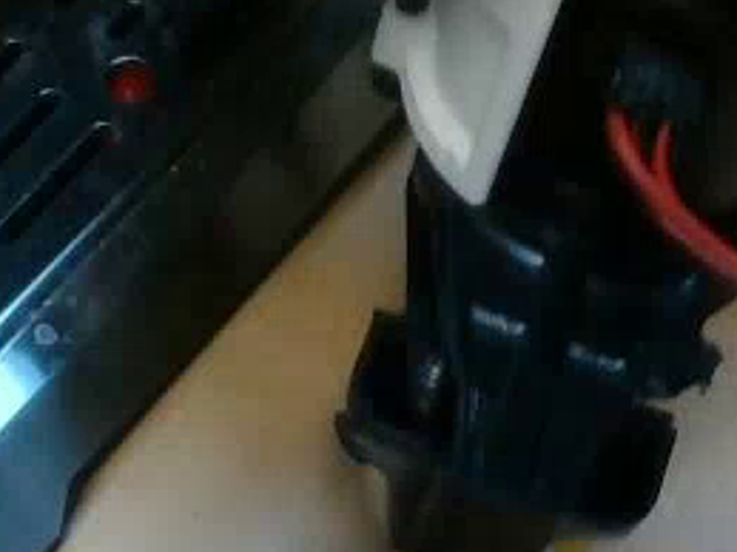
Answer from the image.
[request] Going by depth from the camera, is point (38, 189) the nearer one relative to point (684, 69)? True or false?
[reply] False.
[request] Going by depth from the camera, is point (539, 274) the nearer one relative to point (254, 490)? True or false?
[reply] True.
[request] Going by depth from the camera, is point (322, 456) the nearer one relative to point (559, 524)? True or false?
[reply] False.
